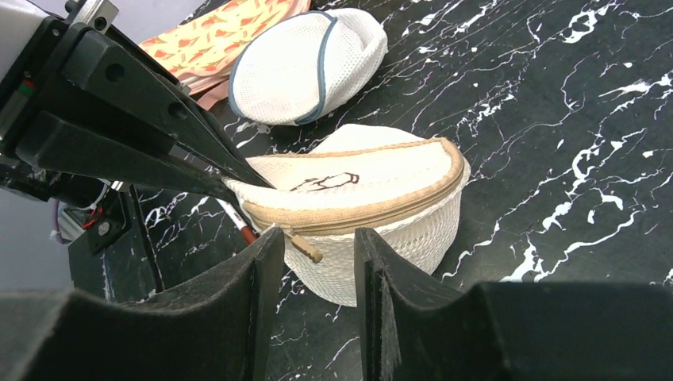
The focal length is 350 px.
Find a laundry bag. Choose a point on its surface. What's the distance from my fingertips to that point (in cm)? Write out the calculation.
Where the fingertips would meet: at (317, 233), depth: about 14.9 cm
Laundry bag: at (307, 65), depth: about 40.0 cm
Ahead = object depth - fingertip depth = 40.0 - 14.9 = 25.1 cm
Right of the fingertips: about -2.6 cm
Down from the fingertips: about -16.7 cm
Distance = sqrt(ahead^2 + right^2 + down^2) = sqrt(25.1^2 + (-2.6)^2 + (-16.7)^2) = 30.3 cm
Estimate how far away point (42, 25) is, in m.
0.13
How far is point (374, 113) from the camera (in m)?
0.39
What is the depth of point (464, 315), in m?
0.04
